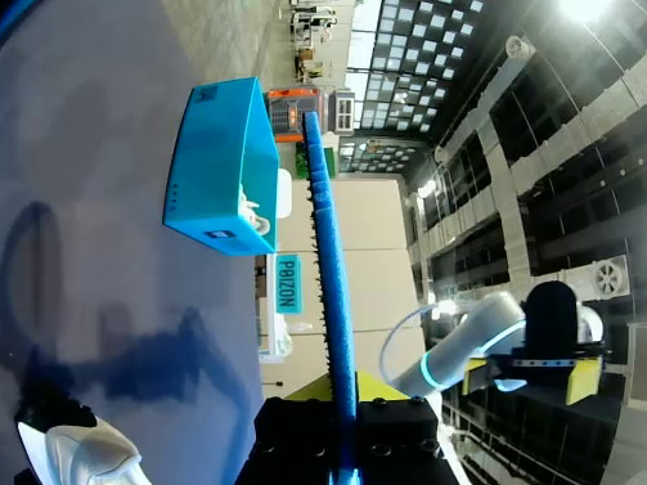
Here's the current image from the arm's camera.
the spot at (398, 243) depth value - 2.62 m.
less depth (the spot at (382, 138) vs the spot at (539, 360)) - The spot at (539, 360).
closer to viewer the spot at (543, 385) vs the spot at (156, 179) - The spot at (543, 385).
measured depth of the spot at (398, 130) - 8.22 m.
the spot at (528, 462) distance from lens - 3.14 m.
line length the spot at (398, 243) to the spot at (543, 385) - 2.50 m.
